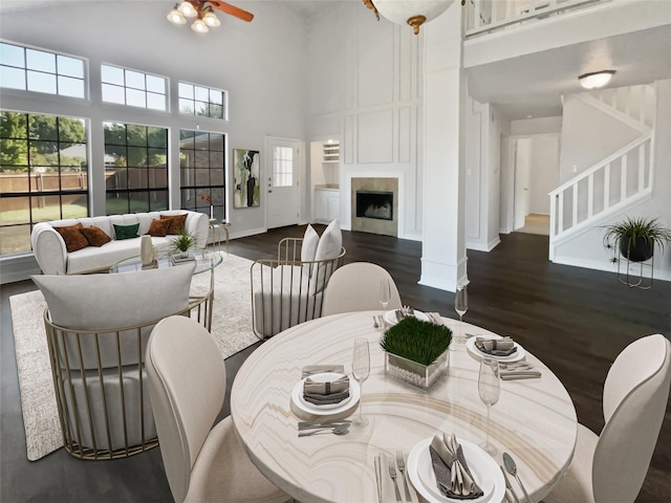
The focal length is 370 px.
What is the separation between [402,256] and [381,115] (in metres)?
3.48

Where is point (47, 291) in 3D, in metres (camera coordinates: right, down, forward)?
(-1.22, 0.17, 1.59)

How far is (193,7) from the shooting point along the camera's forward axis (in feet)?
15.9

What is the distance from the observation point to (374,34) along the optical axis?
26.0 feet

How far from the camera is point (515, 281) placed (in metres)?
4.70

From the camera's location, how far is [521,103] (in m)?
6.29

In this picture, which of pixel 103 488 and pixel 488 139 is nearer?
pixel 103 488

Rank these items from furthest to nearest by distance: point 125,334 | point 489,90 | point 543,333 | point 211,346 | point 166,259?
point 489,90 > point 166,259 > point 543,333 > point 125,334 > point 211,346

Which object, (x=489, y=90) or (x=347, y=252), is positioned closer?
(x=489, y=90)

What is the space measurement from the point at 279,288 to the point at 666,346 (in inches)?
94.4

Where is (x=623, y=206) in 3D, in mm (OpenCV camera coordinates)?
(3804, -589, 4949)

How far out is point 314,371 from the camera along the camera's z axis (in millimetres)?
1223

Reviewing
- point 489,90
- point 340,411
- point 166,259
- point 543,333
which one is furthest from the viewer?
point 489,90

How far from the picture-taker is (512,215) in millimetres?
8367

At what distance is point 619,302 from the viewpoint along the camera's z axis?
394 cm

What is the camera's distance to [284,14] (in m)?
8.38

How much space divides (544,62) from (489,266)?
268 cm

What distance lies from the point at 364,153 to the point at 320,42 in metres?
2.95

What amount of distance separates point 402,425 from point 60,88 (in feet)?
21.2

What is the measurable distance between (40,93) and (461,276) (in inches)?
236

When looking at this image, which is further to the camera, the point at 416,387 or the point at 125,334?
the point at 125,334

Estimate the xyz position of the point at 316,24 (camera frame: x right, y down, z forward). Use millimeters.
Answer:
(-459, -5370, 8859)

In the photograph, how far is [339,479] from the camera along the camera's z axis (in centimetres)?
83
